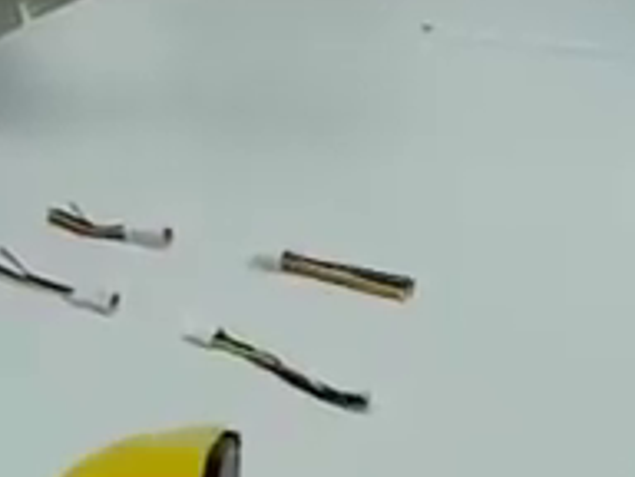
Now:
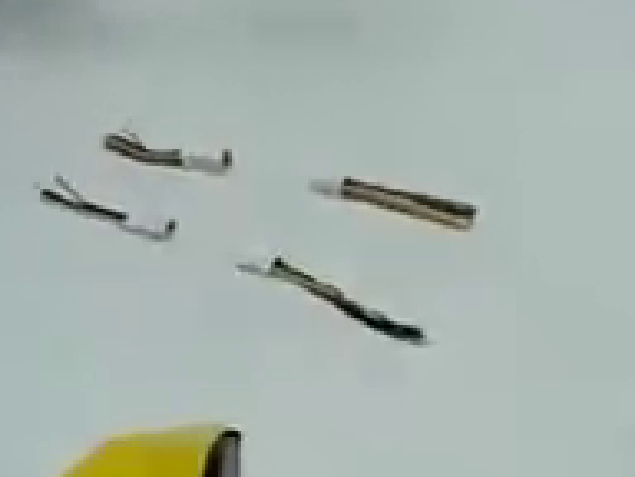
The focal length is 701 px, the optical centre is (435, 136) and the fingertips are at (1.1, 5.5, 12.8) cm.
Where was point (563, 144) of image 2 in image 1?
[500, 214]
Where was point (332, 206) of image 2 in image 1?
[273, 280]
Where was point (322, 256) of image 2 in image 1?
[263, 329]
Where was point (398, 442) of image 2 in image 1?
out of view
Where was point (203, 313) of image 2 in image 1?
[147, 383]
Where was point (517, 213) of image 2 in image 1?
[456, 282]
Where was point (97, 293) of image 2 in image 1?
[41, 364]
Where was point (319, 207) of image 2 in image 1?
[259, 281]
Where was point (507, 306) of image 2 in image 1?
[451, 366]
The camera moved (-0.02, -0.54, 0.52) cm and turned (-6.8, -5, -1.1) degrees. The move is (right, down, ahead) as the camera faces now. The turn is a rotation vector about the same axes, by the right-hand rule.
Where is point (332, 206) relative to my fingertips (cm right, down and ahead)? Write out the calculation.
In image 1: (273, 280)
Lens distortion: too large to triangulate
Depth ≈ 33.3 cm
Right of the camera = (x - centre x) × depth / focal length = (332 - 435) × 33.3 / 701 = -4.9 cm
Down from the camera = (y - centre y) × depth / focal length = (206 - 136) × 33.3 / 701 = 3.3 cm
Offset = (right, down, depth) - fingertips = (-4.9, 3.3, 33.3) - (1.1, 5.5, 12.8) = (-6.0, -2.2, 20.5) cm
Between the fingers? no
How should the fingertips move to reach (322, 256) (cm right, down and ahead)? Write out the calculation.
In image 1: (263, 329)
Lens distortion: too large to triangulate
Depth ≈ 30.3 cm
Right of the camera ≈ -5.0 cm
Down from the camera ≈ 5.3 cm
Offset = (right, down, depth) - fingertips = (-5.0, 5.3, 30.3) - (1.1, 5.5, 12.8) = (-6.1, -0.2, 17.5) cm
Between the fingers? no
